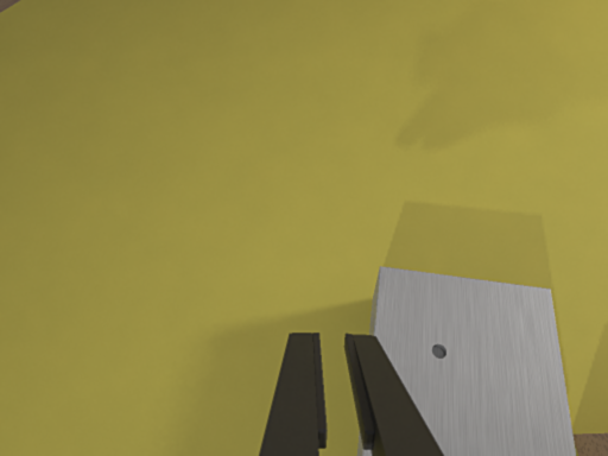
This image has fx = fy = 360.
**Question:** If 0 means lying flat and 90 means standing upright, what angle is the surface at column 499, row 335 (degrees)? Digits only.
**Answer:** 0

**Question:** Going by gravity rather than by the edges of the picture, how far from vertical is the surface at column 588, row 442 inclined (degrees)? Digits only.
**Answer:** 0

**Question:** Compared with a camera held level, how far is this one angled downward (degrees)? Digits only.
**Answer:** 59

